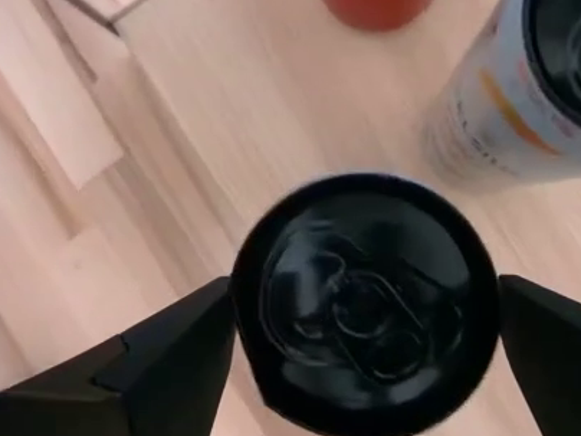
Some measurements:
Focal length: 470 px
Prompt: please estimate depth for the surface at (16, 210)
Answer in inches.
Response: 12.9 in.

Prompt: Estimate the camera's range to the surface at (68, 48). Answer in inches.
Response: 12.6 in.

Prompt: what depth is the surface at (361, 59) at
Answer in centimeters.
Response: 24.5 cm.

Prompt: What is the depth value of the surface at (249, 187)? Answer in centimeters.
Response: 25.5 cm.

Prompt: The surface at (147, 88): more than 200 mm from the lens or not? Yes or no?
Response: Yes.

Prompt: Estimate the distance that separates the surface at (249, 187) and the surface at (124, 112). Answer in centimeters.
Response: 11.6 cm.

